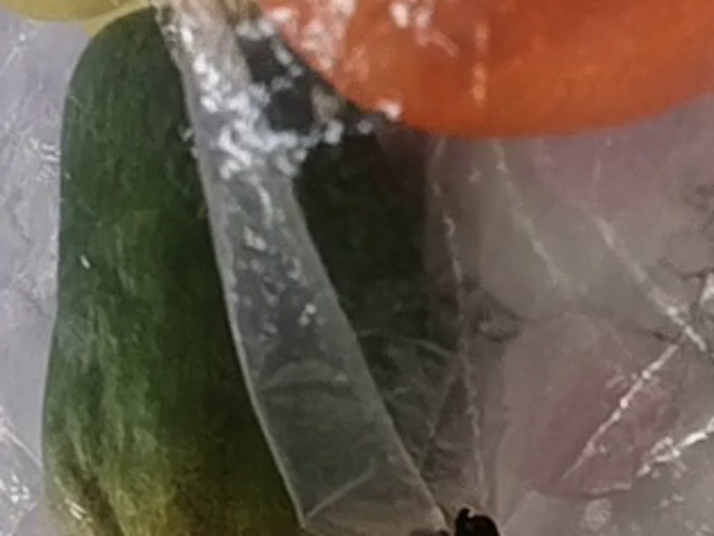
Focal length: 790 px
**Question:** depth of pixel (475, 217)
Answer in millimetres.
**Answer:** 114 millimetres

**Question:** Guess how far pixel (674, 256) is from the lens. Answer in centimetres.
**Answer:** 9.6 centimetres

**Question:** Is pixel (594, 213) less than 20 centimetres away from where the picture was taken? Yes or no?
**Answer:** Yes

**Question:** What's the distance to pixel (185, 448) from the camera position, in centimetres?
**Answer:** 9.7 centimetres

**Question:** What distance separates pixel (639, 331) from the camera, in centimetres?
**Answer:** 10.0 centimetres

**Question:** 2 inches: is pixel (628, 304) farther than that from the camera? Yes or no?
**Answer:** Yes

